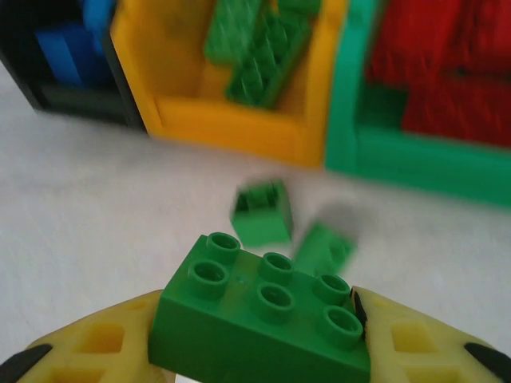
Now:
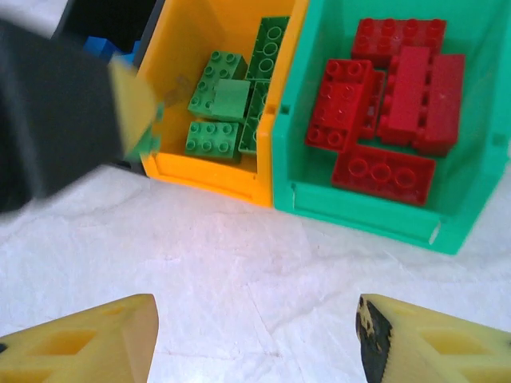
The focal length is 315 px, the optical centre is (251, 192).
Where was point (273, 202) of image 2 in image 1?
[324, 158]
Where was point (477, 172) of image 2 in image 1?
out of view
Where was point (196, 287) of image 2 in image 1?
hidden
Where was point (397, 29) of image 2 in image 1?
out of view
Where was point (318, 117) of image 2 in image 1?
[389, 37]
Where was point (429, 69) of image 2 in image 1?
out of view
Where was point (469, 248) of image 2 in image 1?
out of view
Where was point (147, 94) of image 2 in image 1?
out of view
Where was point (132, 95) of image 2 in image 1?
out of view
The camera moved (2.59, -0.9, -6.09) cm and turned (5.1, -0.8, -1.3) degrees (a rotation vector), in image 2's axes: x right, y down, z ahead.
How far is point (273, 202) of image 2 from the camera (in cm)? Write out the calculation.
In image 1: (324, 158)
Lens distortion: small
Corrected for the turn = (324, 158) rotated by (-5.1, 0.8, 1.3) degrees = (329, 188)
Shift in x = 329 - 273 = 56 px
Pixels from centre = 329 - 251 = 78 px
Depth = (focal length · move right - pixels from centre · move ahead) / shift = (315 · 2.59 - 78 · (-6.09)) / 56 = (815.85 - (-475.02)) / 56 = 1290.87 / 56 = 23.1 cm
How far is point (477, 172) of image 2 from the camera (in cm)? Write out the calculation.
In image 1: out of view, so can't triangulate
Estimated depth ≈ 15.9 cm
